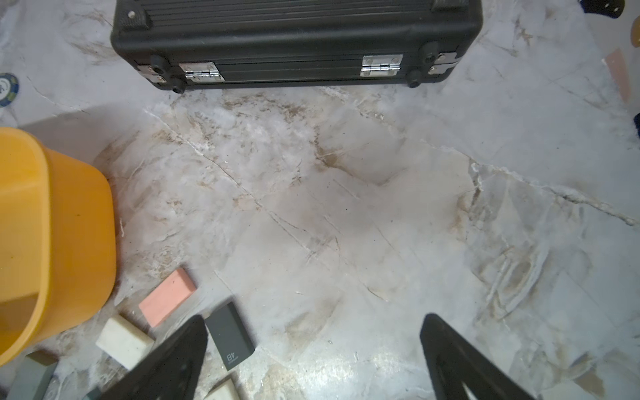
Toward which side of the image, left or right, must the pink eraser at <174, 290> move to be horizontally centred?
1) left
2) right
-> 2
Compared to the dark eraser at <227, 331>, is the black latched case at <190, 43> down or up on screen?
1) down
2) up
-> 2
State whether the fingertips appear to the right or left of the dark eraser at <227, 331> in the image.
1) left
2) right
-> 2
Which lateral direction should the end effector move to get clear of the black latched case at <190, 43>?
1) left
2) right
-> 2
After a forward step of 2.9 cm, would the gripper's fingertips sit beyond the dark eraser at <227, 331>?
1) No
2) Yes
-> 1
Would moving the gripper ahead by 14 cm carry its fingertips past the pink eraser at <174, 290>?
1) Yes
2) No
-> 1
